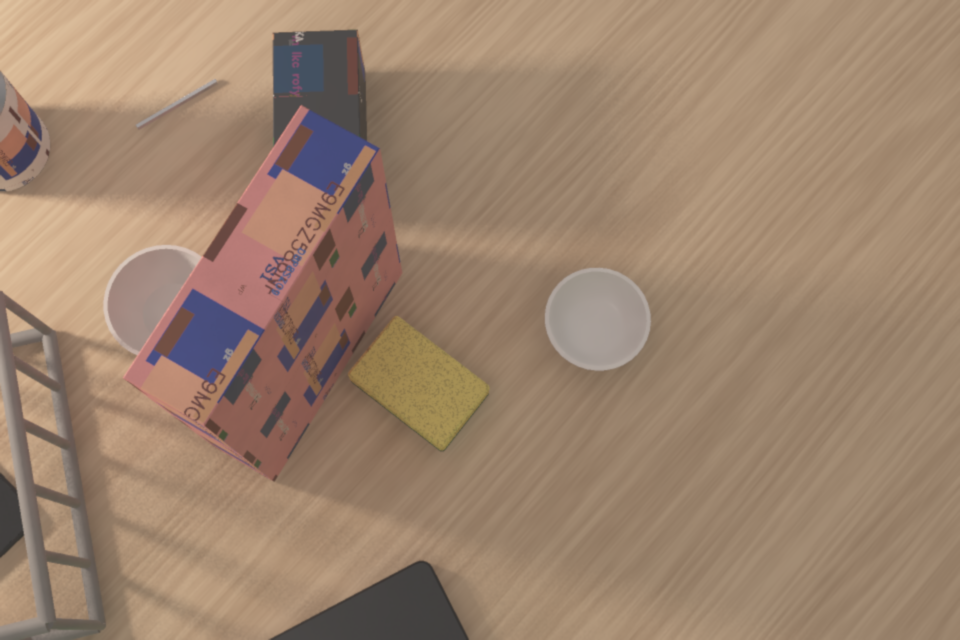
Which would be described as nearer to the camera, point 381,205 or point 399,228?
point 381,205

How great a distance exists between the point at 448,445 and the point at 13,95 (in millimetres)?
413

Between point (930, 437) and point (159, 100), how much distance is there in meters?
0.664

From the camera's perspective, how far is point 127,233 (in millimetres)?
1014

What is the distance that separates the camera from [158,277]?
3.267ft

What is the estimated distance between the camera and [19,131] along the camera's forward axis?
961 mm

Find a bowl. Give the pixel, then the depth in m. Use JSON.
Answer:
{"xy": [597, 319], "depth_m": 0.996}

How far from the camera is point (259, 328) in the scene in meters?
0.723

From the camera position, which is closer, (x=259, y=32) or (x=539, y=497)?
(x=539, y=497)

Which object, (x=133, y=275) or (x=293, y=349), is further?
(x=133, y=275)

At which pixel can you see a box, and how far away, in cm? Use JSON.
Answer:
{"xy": [278, 297], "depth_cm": 72.8}

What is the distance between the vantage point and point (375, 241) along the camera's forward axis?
0.864m

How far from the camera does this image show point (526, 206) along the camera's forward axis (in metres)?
1.022

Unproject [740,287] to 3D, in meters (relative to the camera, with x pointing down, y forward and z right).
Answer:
(-0.026, 1.008, 0.205)

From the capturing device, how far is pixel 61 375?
976mm

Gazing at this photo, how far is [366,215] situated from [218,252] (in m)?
0.109

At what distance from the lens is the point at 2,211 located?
101.7 centimetres

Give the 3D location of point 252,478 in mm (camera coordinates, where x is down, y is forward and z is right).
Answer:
(120, 968, -172)

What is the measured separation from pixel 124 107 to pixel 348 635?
45.8 cm
